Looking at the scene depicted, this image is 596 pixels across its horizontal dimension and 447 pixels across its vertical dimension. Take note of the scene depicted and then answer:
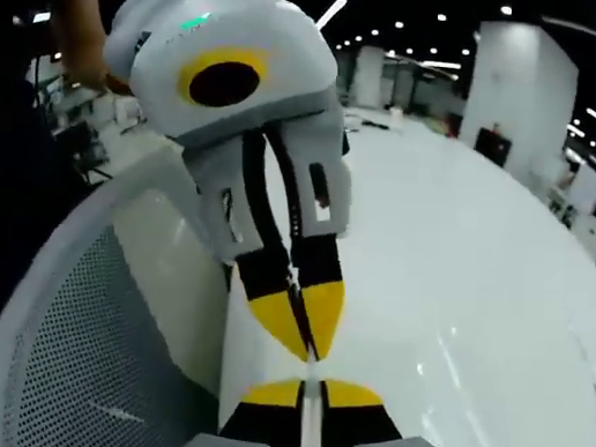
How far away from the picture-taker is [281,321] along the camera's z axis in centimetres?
11.7

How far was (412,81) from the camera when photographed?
3929 mm

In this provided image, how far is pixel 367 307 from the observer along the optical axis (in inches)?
9.83

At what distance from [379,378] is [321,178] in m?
0.187

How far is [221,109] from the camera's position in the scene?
8.2 centimetres

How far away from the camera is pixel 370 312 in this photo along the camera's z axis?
0.245 metres

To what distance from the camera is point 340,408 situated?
70 mm

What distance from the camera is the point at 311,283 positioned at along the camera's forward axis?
11.5cm

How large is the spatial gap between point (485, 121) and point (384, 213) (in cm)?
268.1

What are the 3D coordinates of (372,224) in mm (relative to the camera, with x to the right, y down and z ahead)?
(120, 0, 383)

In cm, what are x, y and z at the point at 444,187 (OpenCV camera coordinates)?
(38.2, -10.8, 56.2)

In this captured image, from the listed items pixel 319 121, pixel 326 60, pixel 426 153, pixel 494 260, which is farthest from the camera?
pixel 426 153

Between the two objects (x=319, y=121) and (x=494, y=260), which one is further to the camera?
(x=494, y=260)

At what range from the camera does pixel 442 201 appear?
0.489 metres

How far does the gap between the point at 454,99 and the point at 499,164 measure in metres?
2.672

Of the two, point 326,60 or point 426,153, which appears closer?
point 326,60

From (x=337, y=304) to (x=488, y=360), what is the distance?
0.240 metres

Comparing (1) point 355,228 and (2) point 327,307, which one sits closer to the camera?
(2) point 327,307

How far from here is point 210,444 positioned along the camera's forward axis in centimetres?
4.2

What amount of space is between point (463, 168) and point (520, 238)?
0.453 m

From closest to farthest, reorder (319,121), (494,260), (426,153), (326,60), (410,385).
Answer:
(326,60), (319,121), (410,385), (494,260), (426,153)

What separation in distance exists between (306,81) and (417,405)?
0.251 meters

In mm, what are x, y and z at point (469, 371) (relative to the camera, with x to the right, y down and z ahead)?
(185, 152, 177)
